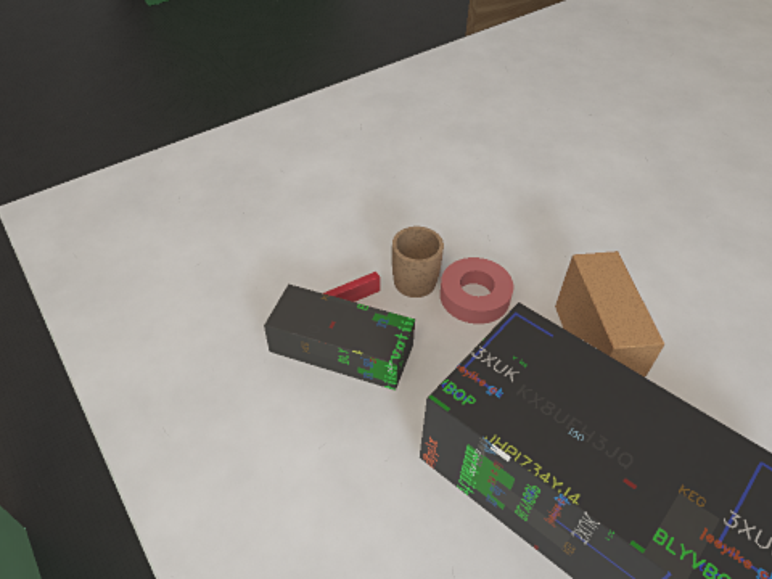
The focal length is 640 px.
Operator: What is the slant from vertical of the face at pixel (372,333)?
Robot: about 90 deg
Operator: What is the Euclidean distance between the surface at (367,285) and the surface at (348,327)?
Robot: about 72 millimeters
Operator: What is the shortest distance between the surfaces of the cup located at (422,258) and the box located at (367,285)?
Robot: about 13 millimeters
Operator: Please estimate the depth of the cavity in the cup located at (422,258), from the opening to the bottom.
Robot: about 46 millimeters
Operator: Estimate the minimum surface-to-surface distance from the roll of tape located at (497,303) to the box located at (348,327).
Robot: about 51 millimeters
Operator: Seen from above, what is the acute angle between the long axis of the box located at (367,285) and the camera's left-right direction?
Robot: about 30 deg
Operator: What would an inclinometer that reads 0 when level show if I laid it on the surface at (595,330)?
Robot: about 89 deg
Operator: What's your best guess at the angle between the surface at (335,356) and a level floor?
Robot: about 90 deg
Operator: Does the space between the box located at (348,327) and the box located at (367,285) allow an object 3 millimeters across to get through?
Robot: yes
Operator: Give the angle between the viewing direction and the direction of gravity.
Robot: about 41 deg
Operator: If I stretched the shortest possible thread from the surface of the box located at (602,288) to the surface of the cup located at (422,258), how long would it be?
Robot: about 109 millimeters
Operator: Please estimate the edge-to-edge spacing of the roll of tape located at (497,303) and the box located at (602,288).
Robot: about 41 millimeters
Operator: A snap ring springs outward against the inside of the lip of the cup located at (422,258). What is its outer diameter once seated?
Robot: about 39 millimeters
